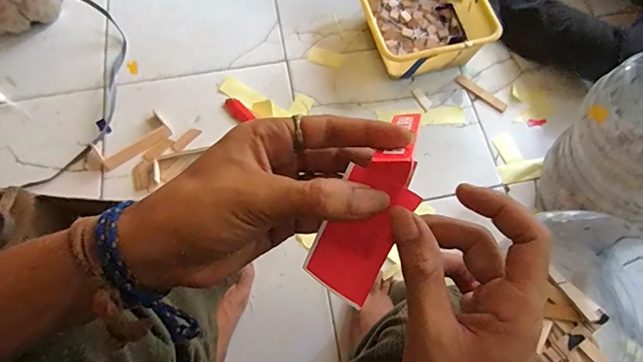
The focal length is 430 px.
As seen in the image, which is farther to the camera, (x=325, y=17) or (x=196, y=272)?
(x=325, y=17)

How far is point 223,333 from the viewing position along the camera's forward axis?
2.379ft

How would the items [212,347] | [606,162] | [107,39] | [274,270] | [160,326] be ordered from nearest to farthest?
[160,326] → [606,162] → [212,347] → [274,270] → [107,39]

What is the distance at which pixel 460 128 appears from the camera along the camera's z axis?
91.7 cm

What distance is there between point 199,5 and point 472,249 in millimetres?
1036

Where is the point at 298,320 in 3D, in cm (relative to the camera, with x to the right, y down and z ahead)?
(-3.7, 24.6, 77.4)

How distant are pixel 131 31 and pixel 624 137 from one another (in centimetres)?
104.8

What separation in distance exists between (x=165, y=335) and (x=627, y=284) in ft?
1.990

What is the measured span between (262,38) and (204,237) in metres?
0.887

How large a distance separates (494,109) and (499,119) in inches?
1.03

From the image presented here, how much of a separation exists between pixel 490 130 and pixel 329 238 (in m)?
0.766

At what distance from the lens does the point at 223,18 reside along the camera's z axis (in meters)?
1.058

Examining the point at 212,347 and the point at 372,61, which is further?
the point at 372,61

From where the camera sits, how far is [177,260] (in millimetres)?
229

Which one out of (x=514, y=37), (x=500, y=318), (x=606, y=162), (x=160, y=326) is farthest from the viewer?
(x=514, y=37)

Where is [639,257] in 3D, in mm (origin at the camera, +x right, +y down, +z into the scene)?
(440, 106, 547)

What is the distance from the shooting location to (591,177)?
623 millimetres

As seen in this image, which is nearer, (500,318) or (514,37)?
(500,318)

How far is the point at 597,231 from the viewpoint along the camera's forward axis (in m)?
0.570

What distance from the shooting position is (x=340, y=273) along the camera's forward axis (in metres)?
0.255

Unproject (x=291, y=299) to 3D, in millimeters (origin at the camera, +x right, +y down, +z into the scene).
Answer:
(-50, 210, 786)

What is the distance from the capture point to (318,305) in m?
0.778

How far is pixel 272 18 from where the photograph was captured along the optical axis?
3.417 ft
